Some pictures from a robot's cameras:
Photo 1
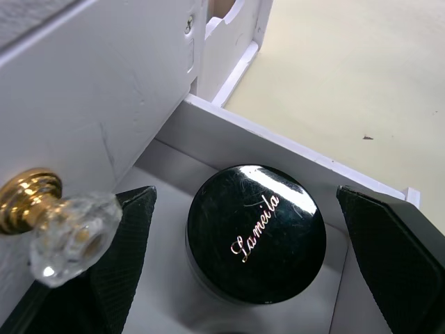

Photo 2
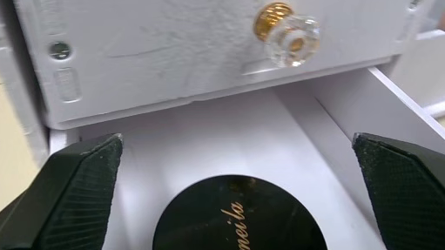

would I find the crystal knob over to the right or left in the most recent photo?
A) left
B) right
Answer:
B
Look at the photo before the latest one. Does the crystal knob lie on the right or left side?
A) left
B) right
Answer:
A
